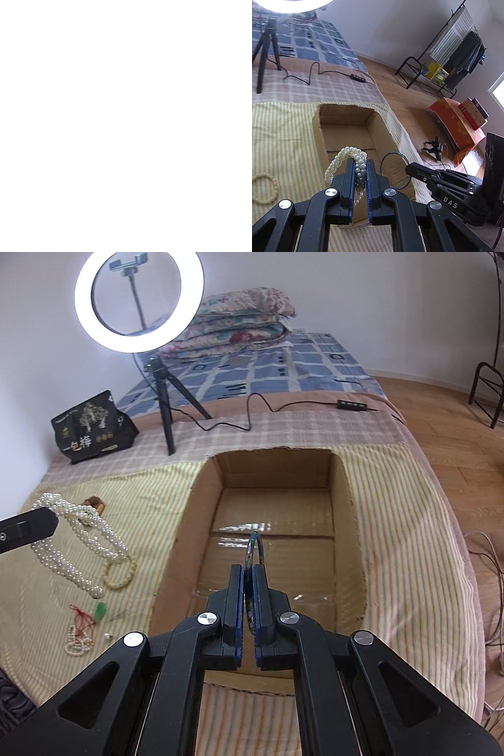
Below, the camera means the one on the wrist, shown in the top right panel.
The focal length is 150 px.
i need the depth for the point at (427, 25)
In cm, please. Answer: Roughly 172.7 cm
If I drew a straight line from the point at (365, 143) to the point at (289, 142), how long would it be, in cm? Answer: Roughly 18.9 cm
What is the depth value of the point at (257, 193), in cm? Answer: Roughly 16.9 cm
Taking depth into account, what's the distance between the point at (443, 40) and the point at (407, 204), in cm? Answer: Roughly 209.7 cm
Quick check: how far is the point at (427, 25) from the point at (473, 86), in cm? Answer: Roughly 163.5 cm
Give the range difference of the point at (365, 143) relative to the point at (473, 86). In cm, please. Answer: Roughly -217.3 cm
